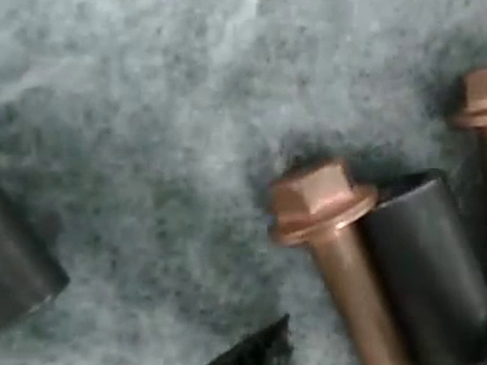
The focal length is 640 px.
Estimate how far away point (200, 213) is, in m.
0.118
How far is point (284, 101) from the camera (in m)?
0.118
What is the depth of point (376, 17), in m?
0.119
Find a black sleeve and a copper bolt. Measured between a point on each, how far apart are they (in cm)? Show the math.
Black sleeve: at (432, 271), depth: about 11.5 cm
Copper bolt: at (360, 311), depth: about 11.8 cm
Gap in the image plane: about 1.5 cm
Depth gap = 11.8 - 11.5 = 0.3 cm
Distance = sqrt(gap in the image plane^2 + depth gap^2) = sqrt(1.5^2 + 0.3^2) = 1.5 cm
